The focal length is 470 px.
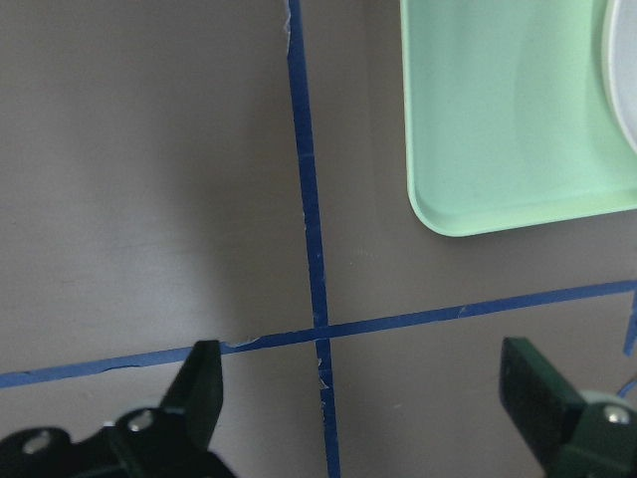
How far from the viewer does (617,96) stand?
261 millimetres

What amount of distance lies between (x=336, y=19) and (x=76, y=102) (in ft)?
0.470

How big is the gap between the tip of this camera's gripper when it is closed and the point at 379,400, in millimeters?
202

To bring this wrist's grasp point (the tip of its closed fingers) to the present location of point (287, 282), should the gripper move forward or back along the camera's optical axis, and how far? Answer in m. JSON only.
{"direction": "forward", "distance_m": 0.138}

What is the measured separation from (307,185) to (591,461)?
21.6cm

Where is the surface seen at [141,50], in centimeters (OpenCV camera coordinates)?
(-9.5, -9.6, 23.8)

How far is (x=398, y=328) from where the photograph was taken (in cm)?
32.2

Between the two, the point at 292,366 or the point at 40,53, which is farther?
the point at 292,366

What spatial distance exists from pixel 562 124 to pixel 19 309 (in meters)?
0.348

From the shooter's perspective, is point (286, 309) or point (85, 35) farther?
point (286, 309)

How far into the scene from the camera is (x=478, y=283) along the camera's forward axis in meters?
0.319

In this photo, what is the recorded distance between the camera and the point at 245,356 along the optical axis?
31.1 centimetres

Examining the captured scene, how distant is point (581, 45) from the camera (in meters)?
0.272

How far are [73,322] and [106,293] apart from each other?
0.095 feet

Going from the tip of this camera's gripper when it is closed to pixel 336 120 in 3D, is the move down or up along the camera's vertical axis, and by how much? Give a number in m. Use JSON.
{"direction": "up", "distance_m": 0.105}

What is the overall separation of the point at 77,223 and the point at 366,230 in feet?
0.556

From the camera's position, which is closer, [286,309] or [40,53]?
[40,53]

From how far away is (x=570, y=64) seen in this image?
275 mm

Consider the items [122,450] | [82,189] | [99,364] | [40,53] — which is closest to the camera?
[122,450]

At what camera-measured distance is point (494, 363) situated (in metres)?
0.347

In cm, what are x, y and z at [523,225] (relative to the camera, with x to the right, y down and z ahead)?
(12.5, -0.8, 29.6)

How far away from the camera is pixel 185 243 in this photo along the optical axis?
0.911 feet

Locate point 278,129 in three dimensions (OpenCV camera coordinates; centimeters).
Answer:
(-2.7, -6.1, 26.3)

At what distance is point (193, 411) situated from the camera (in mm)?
115

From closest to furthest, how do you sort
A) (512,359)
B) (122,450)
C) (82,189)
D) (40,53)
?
(122,450) → (512,359) → (40,53) → (82,189)

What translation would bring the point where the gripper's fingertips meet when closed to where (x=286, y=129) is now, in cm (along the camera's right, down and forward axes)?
(-3.4, -9.9, 10.4)

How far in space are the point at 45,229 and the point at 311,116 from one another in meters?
0.163
